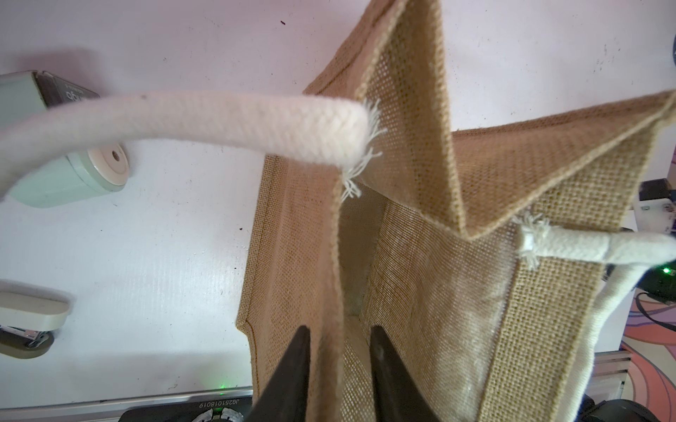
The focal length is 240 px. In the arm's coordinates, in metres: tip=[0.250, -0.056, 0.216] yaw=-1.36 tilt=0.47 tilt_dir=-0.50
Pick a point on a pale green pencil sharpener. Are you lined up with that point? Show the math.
Pale green pencil sharpener: at (88, 173)
Spot straight below the gripper: (285, 232)
Gap right in the image ≈ -0.153 m
Gap up in the image ≈ 0.065 m
Image right, in the arm's axes = (cos(yaw), sin(yaw)) = (cos(-1.36), sin(-1.36)) = (0.209, -0.978)
Image up, in the arm's axes = (-sin(yaw), cos(yaw)) = (0.978, 0.209)
Move = gap right × image right + gap up × image up = -0.153 × (0.209, -0.978) + 0.065 × (0.978, 0.209) = (0.032, 0.163) m
Goal = tip + move = (0.250, -0.056) + (0.032, 0.163) = (0.282, 0.107) m
Distance to move = √(0.032² + 0.163²) = 0.166 m
Lined up (within 0.02 m)? 0.166 ≥ 0.02, so no
